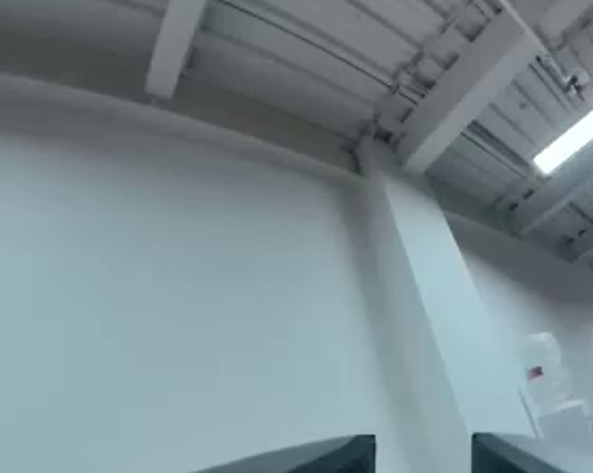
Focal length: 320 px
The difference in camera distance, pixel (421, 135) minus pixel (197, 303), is 0.76 metres.
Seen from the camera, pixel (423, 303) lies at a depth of 1.47 metres.
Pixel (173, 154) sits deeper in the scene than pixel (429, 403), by 0.51 metres.
